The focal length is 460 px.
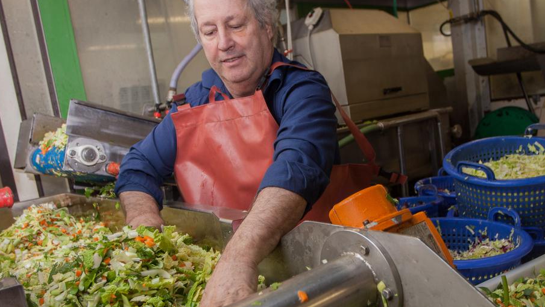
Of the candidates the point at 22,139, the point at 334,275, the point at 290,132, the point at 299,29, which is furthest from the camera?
the point at 299,29

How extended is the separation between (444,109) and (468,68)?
207 centimetres

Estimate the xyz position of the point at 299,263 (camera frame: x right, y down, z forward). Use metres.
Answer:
(0.07, 0.28, 1.15)

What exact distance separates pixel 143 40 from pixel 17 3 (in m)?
0.78

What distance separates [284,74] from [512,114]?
15.3 feet

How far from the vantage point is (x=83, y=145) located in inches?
92.2

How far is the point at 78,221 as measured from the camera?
2.36 metres

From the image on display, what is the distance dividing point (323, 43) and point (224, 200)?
246 centimetres

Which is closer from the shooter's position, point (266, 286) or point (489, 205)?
point (266, 286)

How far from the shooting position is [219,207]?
5.38ft

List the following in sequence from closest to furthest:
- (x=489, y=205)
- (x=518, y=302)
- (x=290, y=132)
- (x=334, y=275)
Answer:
(x=334, y=275)
(x=518, y=302)
(x=290, y=132)
(x=489, y=205)

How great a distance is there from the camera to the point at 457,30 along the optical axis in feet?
21.2

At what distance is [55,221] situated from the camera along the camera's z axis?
2268 millimetres

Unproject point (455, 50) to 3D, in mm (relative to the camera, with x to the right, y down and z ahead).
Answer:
(2655, -1501, 6516)

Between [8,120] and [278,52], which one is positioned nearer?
[278,52]

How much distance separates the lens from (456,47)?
6516 millimetres

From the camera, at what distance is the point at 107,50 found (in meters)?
3.42

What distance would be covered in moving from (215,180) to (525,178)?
4.49 ft

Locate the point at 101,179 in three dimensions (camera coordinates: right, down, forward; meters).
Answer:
(-0.86, 0.14, 2.50)

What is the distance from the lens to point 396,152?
424 centimetres

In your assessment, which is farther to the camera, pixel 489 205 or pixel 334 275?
pixel 489 205

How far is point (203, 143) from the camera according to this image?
79.7 inches

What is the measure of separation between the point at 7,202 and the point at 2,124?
135 cm
